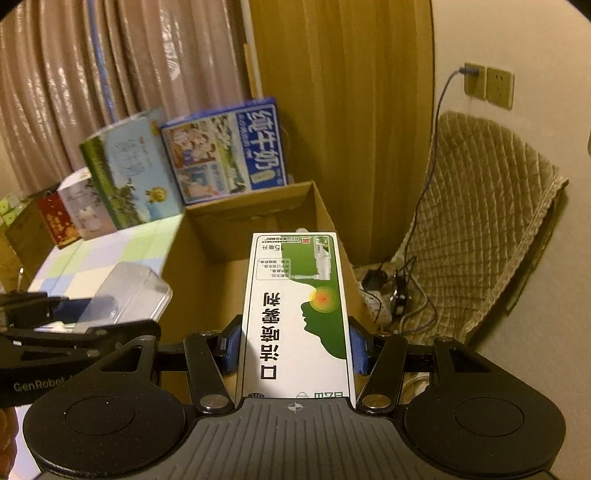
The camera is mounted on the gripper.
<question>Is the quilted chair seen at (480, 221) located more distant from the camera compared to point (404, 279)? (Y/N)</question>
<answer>N</answer>
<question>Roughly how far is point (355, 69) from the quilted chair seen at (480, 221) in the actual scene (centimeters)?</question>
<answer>49.3cm</answer>
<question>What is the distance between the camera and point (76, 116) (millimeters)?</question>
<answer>1094mm</answer>
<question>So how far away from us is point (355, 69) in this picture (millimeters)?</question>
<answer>595mm</answer>
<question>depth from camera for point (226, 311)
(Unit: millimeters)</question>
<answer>416mm</answer>
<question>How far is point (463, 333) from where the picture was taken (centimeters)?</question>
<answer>59.2cm</answer>
